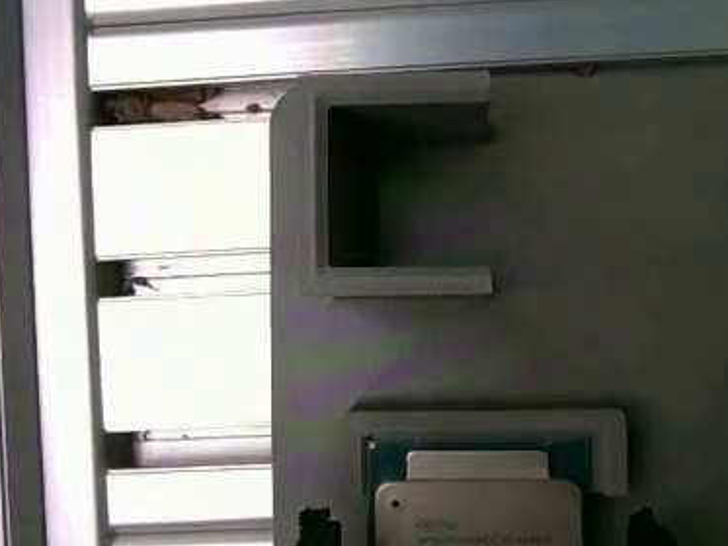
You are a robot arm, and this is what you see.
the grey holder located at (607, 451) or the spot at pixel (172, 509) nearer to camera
The grey holder located at (607, 451)
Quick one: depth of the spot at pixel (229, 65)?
Approximately 18.4 cm
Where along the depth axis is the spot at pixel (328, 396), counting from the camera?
Approximately 17.2 cm
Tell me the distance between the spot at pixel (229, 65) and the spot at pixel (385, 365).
Approximately 7.9 cm
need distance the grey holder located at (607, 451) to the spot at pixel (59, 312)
Approximately 12.8 cm
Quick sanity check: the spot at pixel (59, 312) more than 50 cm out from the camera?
No
